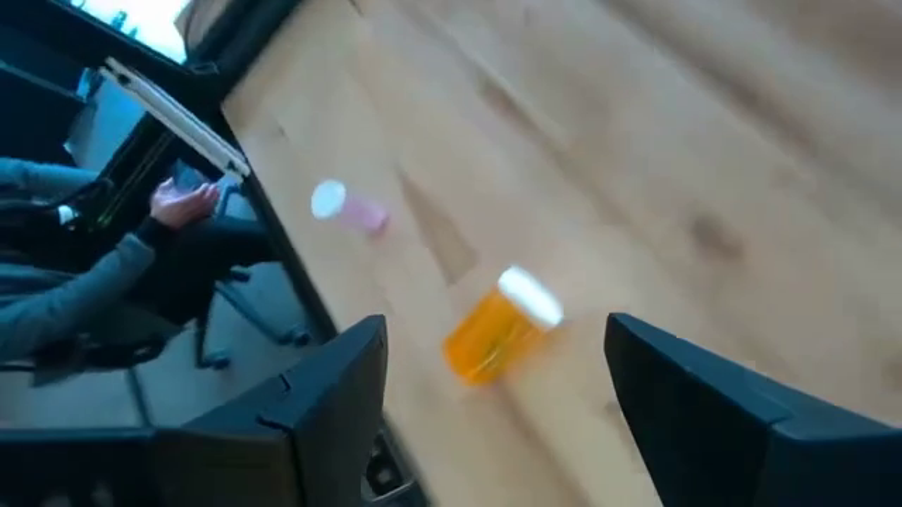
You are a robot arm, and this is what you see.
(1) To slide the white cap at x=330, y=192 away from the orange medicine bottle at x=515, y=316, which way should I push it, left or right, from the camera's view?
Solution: left
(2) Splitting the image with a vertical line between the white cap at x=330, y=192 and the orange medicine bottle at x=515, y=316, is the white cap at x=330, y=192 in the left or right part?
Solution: left
